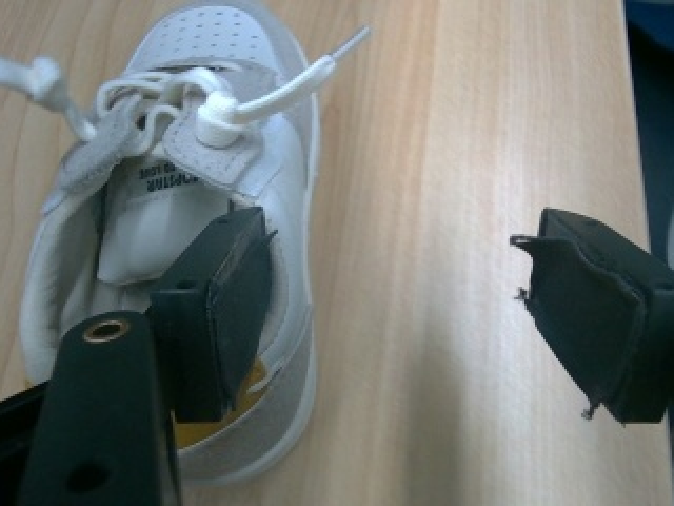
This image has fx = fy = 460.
Of the surface at (x=470, y=211) and the surface at (x=306, y=456), the lower depth value goes to the surface at (x=306, y=456).
The camera sees the surface at (x=335, y=41) at a depth of 19.9 centimetres.
Straight-line distance, the surface at (x=335, y=41) to the surface at (x=470, y=211): 9.8 centimetres.
The z-distance from the camera to the surface at (x=300, y=414) is 13.7 centimetres.
The segment joining the surface at (x=300, y=414) and the surface at (x=306, y=456) has a length of 1.6 centimetres.
